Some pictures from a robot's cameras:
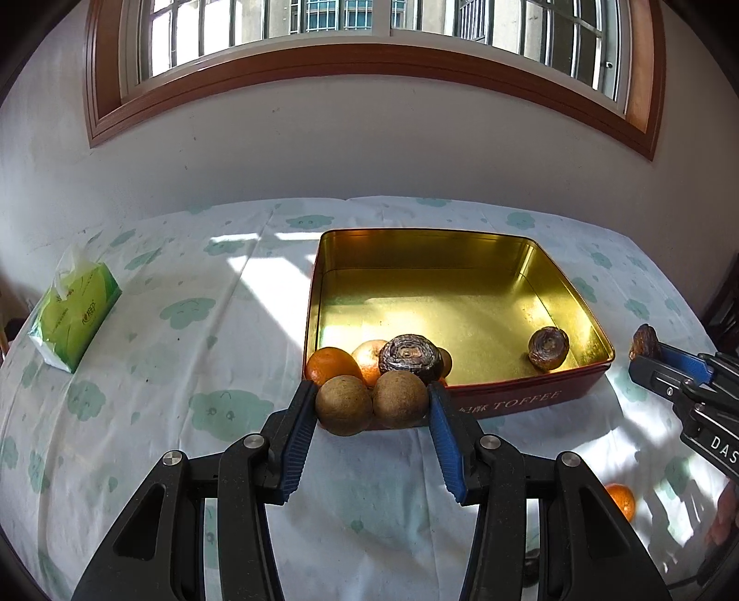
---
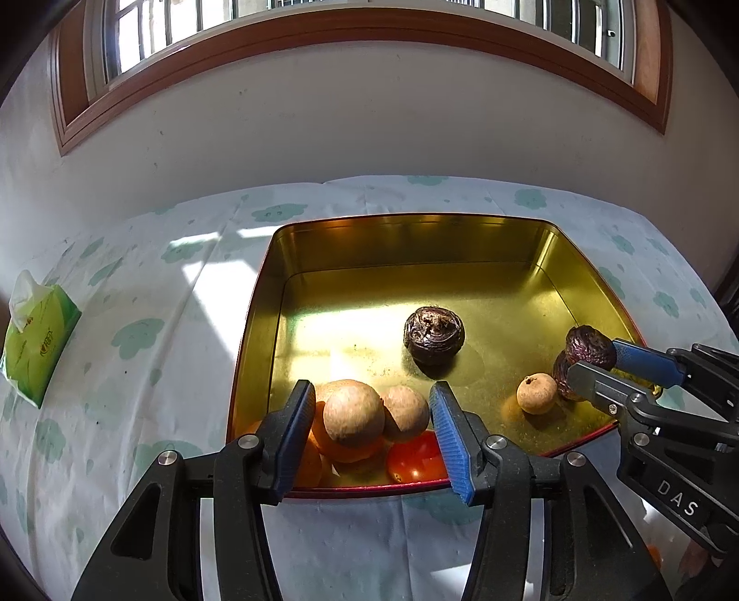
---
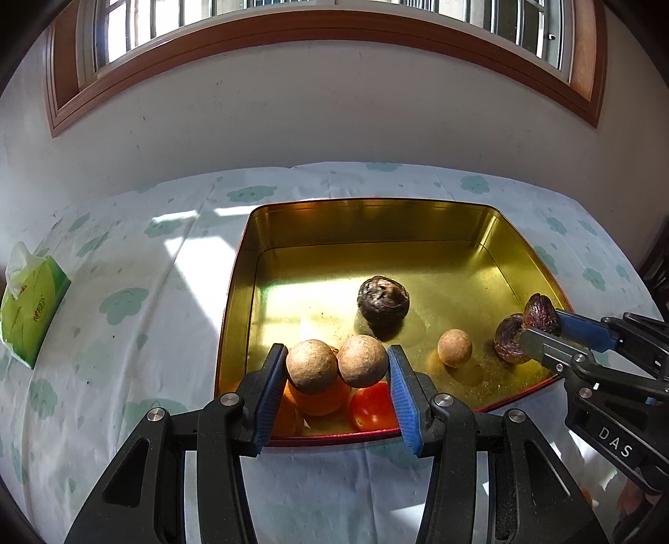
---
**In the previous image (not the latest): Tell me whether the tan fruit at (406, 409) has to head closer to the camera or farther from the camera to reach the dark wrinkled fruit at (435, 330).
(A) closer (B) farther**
B

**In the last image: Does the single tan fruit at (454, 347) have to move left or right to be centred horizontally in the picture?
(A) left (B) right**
A

